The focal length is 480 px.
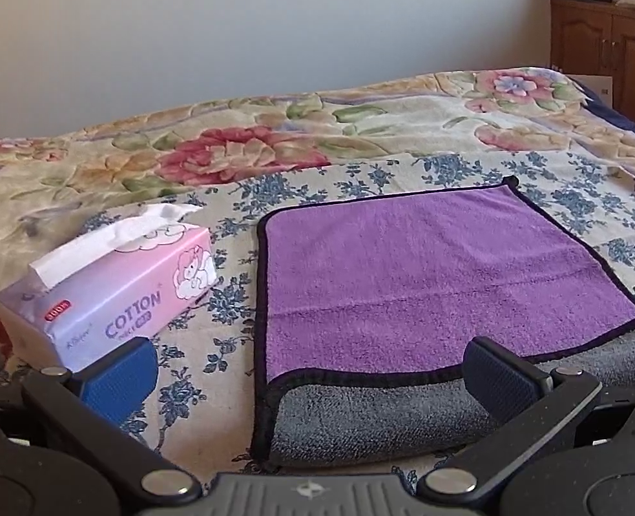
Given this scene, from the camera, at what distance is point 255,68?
1624 mm

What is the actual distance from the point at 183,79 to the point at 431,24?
3.108 feet

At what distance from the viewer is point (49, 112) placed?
155.8 cm

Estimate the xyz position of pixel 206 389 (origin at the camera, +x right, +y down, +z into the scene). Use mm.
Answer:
(-69, 83, 289)

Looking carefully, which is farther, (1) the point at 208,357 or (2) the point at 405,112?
(2) the point at 405,112

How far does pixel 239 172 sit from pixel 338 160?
148 millimetres

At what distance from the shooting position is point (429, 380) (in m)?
0.265

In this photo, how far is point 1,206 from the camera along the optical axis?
598mm

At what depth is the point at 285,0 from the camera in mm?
1513

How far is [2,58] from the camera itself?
1.405 meters

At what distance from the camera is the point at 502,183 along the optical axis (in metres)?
0.538

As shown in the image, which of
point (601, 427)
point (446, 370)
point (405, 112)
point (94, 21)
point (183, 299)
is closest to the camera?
point (601, 427)

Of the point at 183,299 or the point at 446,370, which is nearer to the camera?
the point at 446,370

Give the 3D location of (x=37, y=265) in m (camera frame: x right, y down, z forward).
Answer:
(-0.165, 0.006, 0.251)

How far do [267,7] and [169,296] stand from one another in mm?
1484

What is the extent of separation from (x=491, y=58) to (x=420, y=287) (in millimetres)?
1702

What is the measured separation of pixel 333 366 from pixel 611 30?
66.47 inches

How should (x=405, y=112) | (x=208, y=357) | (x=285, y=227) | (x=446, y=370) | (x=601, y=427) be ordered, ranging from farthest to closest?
(x=405, y=112) → (x=285, y=227) → (x=208, y=357) → (x=446, y=370) → (x=601, y=427)

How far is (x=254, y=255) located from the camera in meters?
0.434

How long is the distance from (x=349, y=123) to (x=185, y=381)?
0.666m

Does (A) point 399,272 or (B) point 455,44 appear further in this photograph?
(B) point 455,44

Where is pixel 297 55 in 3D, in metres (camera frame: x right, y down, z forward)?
(-0.071, -0.726, 1.626)

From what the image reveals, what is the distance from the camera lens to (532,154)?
0.608 metres
